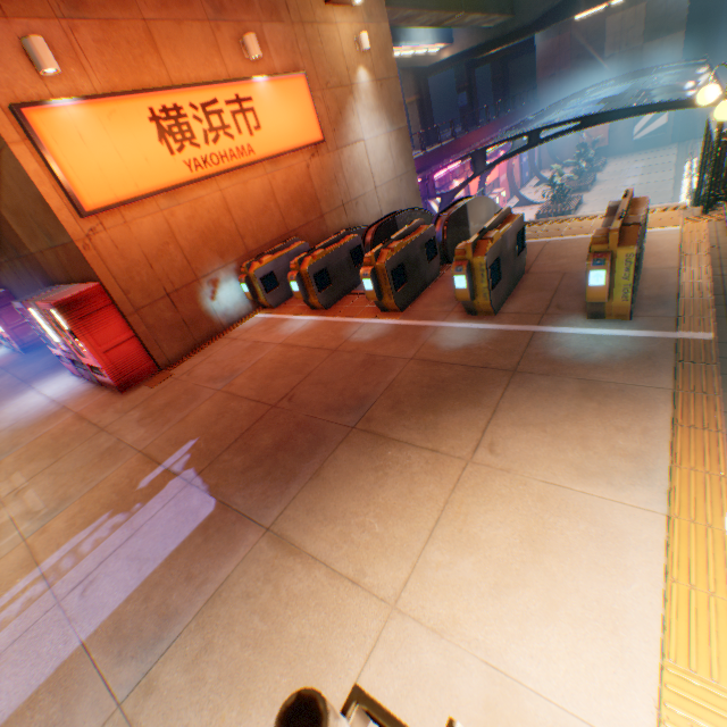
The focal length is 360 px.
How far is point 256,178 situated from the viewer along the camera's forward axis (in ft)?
29.5

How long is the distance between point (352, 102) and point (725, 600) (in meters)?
13.5

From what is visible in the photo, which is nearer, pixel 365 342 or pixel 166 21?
pixel 365 342

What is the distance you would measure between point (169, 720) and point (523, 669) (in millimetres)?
2383

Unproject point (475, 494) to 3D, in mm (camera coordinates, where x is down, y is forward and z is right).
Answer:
(1179, 3266, 1005)

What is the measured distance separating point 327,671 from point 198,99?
964 cm

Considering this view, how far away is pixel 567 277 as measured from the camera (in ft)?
20.3

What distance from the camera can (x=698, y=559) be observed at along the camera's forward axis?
2.40 meters

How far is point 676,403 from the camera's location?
11.3 ft

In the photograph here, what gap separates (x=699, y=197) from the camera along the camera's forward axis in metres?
7.96

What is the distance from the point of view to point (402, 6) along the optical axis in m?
18.4

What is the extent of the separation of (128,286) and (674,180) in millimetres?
37137

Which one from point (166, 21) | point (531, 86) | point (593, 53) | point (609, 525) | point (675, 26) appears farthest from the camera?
point (531, 86)

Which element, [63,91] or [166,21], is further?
[166,21]

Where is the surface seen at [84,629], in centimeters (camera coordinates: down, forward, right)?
(237, 323, -248)

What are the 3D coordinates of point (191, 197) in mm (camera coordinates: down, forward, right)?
(-3582, 7824, -3704)

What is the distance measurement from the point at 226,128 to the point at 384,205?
645 cm

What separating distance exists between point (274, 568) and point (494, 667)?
6.14 feet

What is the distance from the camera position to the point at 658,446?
3.15 metres

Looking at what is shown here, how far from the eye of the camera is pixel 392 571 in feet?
9.52

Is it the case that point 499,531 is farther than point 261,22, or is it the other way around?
point 261,22

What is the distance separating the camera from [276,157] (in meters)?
9.17

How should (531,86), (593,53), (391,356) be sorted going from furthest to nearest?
(531,86), (593,53), (391,356)
